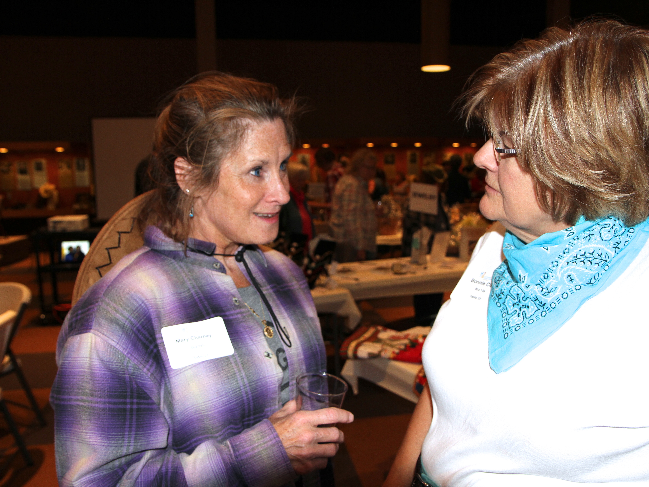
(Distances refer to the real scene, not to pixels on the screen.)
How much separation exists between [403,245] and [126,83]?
6578 millimetres

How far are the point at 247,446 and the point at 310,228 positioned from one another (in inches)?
181

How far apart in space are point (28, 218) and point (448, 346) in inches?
506

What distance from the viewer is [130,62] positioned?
29.4 ft

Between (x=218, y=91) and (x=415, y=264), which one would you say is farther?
(x=415, y=264)

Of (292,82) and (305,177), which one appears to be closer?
(305,177)

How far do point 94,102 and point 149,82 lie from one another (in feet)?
3.43

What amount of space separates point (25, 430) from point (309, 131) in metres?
7.43

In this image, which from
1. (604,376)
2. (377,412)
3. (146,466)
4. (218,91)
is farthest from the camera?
(377,412)

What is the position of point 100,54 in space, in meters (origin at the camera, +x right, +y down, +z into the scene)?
(-4.10, -3.47, 8.87)

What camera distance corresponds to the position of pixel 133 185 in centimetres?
801

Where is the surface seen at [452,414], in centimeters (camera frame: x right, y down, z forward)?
(28, 38, 105)

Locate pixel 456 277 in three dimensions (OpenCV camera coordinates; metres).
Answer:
(1.19, 0.31, 4.25)

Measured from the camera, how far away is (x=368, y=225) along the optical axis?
5764mm

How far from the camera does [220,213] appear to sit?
1.24 m

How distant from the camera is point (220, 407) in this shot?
110 cm

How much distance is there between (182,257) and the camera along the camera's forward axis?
1.23m

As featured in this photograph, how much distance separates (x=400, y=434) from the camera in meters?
3.30

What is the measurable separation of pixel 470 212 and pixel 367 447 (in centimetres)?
292

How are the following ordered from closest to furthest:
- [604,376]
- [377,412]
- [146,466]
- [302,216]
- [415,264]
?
[604,376], [146,466], [377,412], [415,264], [302,216]

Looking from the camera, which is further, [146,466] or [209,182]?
[209,182]

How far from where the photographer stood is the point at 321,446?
1.10 metres

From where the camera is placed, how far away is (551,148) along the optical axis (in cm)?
85
